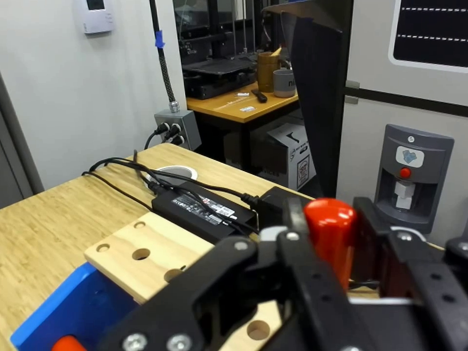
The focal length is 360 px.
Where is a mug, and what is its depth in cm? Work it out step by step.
Pixel: (283, 74)
Opposite edges: (284, 69), (284, 97)
Span in the image = 97 - 69 = 28 px
Actual span ≈ 10.0 cm
Distance from the camera = focal length × actual span / span in the image = 360 × 10.0 / 28 = 128.6 cm
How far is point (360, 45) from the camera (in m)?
0.588
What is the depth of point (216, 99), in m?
1.323
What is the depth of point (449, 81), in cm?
52.1
